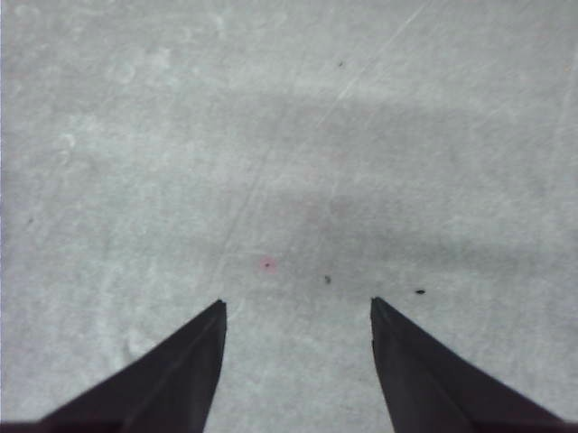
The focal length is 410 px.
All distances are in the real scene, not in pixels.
distance the spot at (x=226, y=229) to the spot at (x=135, y=263)	0.060 meters
depth reading for the spot at (x=446, y=371)	0.082 meters
measured depth of the spot at (x=135, y=263)	0.252 meters
sensor-to-spot at (x=308, y=101) distance	0.270 meters
Euclidean the spot at (x=293, y=347)–the spot at (x=308, y=101)	0.155 meters
camera-to-spot at (x=429, y=184) distance	0.249 meters
estimated depth of the spot at (x=317, y=142)	0.262 meters
est. distance the spot at (x=429, y=184) to the spot at (x=317, y=142)	0.074 meters
